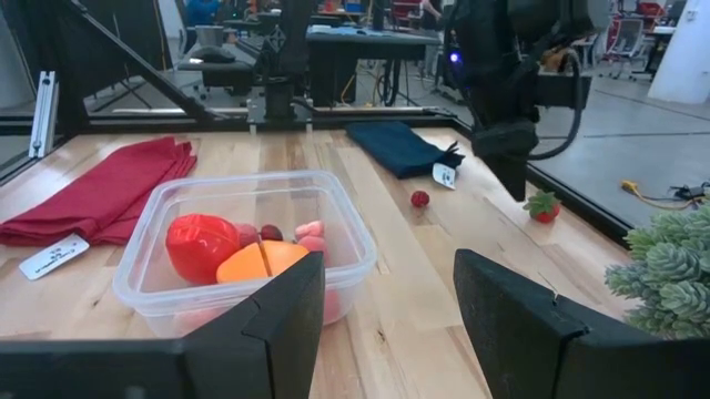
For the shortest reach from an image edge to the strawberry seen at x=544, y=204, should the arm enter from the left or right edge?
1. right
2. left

1

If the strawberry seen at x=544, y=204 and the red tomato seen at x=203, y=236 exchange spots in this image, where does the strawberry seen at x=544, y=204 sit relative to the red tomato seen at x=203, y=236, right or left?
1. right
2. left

2

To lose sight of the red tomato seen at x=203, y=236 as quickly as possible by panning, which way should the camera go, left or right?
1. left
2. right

2

